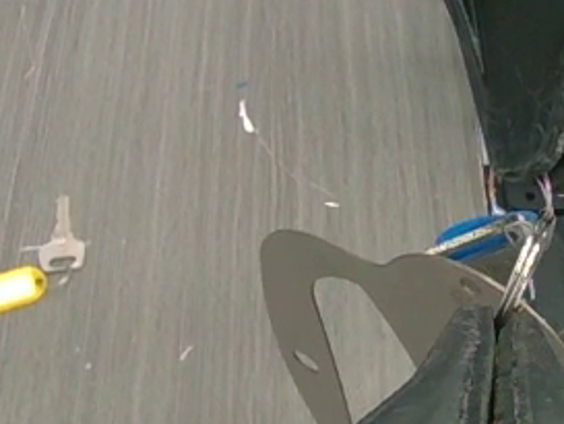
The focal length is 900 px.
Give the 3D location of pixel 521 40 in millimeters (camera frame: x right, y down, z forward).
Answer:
(38, -28, 139)

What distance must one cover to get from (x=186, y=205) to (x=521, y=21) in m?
0.44

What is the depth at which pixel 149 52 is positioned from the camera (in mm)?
646

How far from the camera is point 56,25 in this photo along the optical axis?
2.188 feet

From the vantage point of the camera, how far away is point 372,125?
594 mm

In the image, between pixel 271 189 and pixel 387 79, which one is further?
pixel 387 79

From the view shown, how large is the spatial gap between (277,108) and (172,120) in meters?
0.07

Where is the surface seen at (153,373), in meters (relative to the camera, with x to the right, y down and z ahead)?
(-0.065, 0.087, 0.510)

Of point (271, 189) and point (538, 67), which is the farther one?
point (271, 189)

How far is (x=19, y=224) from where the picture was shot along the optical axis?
1.883 ft

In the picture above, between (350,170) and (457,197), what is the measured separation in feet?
0.23

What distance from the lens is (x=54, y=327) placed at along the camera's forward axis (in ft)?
1.75

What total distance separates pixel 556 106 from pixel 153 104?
0.50 m

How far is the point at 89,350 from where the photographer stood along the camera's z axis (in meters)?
0.52

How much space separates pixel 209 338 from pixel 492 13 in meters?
0.40

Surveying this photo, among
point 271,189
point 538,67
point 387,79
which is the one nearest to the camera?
point 538,67

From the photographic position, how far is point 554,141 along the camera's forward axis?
0.444 feet

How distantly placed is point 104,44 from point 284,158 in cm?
15.8

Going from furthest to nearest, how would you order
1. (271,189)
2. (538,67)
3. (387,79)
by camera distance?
(387,79), (271,189), (538,67)

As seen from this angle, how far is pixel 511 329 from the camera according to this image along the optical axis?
0.13m

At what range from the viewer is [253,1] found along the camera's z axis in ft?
2.19

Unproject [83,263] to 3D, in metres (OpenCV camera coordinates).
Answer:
(-0.108, 0.030, 0.553)
